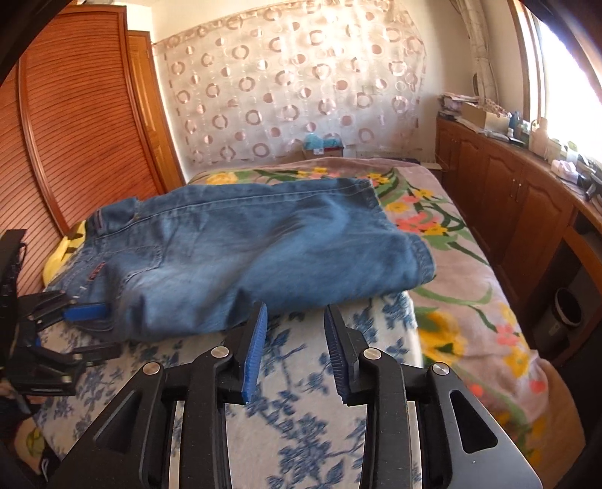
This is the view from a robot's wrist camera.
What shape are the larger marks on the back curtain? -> Rings
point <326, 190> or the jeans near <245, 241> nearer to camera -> jeans near <245, 241>
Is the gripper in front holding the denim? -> No, its jaws are empty.
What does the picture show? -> A bedroom seen from a robot gripper's camera, with folded denim lying on a bed, wooden cabinets along the sides and a curtain at the back.
